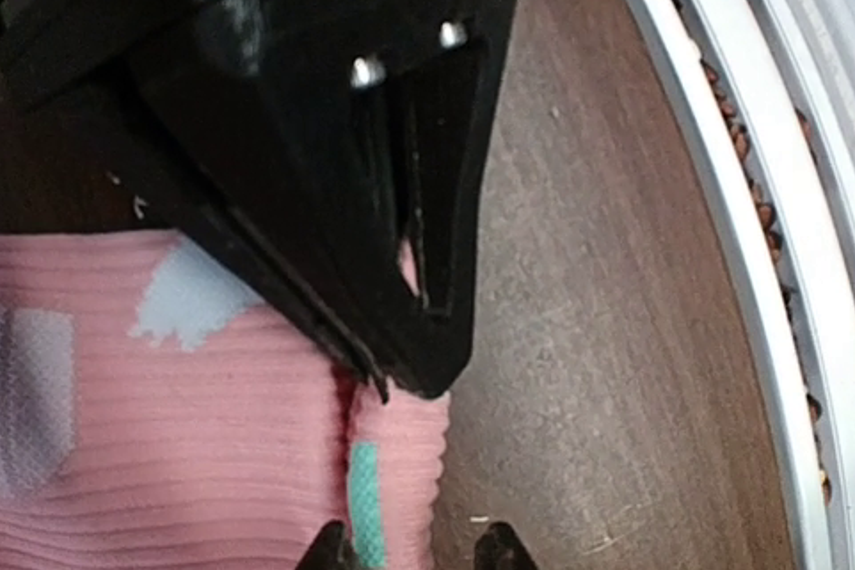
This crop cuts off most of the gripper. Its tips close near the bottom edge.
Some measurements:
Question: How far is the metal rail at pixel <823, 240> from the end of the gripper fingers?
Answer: Approx. 14.4 centimeters

